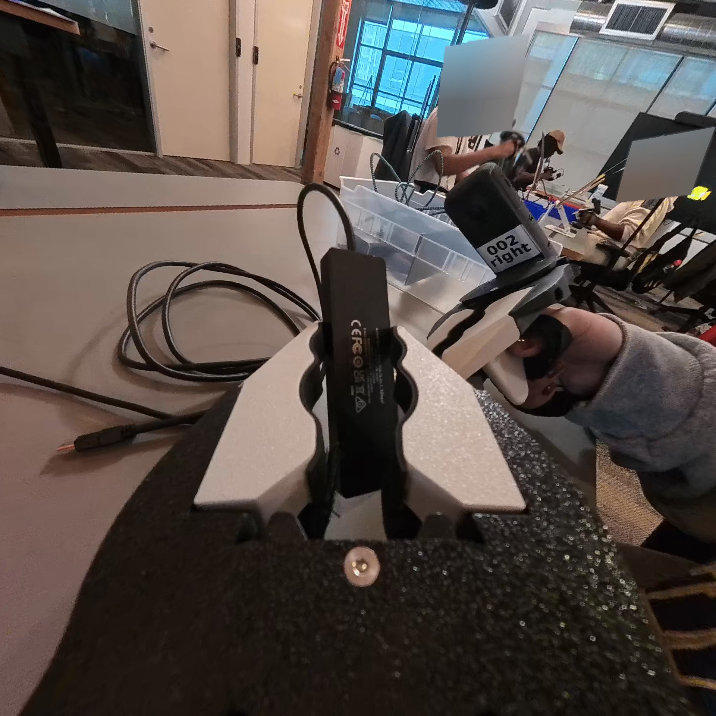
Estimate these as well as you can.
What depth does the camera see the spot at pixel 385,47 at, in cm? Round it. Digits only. 443
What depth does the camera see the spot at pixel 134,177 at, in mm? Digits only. 495
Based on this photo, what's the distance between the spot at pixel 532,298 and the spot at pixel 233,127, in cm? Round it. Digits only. 485
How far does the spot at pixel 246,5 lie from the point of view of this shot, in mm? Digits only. 3165
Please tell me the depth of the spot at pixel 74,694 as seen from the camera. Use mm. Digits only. 40
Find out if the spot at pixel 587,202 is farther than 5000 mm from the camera No
